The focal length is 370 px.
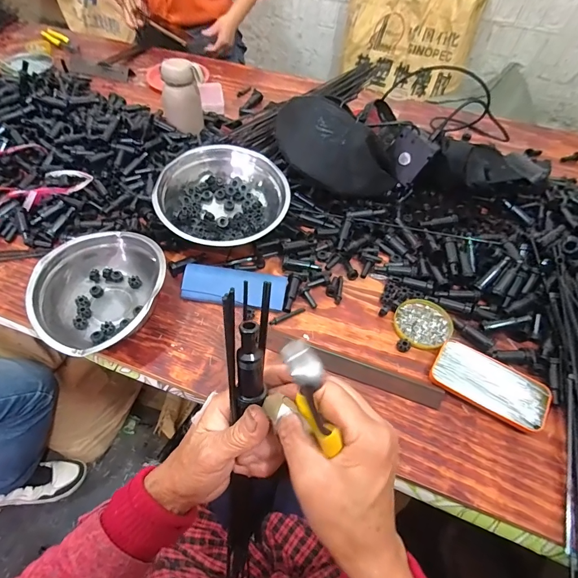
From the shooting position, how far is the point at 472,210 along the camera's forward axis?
0.78 meters

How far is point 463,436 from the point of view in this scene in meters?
0.49

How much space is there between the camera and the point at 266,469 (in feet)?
0.91

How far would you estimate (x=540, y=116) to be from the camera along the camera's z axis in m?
1.73

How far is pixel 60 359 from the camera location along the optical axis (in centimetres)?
81.1

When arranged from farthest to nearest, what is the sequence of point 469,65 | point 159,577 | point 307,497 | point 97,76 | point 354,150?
point 469,65, point 97,76, point 354,150, point 159,577, point 307,497

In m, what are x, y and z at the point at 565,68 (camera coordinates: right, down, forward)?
(1.028, -0.815, 1.608)

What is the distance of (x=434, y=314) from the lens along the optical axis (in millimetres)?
604

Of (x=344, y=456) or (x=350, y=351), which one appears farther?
(x=350, y=351)

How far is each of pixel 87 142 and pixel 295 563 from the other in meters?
0.85

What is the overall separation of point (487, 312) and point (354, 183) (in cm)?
30.6

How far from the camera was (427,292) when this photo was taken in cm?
61.9

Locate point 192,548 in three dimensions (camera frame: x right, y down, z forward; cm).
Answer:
(-14.2, 38.0, 49.5)

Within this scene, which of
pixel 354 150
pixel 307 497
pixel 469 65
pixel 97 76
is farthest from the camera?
pixel 469 65

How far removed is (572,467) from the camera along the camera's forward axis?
0.47 metres

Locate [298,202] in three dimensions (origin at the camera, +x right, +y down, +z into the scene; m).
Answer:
(0.014, -0.157, 0.729)

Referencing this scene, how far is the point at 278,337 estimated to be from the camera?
559 millimetres

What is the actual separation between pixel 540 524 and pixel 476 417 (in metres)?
0.13

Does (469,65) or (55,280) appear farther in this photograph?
(469,65)

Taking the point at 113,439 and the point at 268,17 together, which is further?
the point at 268,17

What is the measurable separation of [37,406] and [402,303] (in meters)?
0.79

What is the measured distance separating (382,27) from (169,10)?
0.77 metres

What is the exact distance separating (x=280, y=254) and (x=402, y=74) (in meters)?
1.29
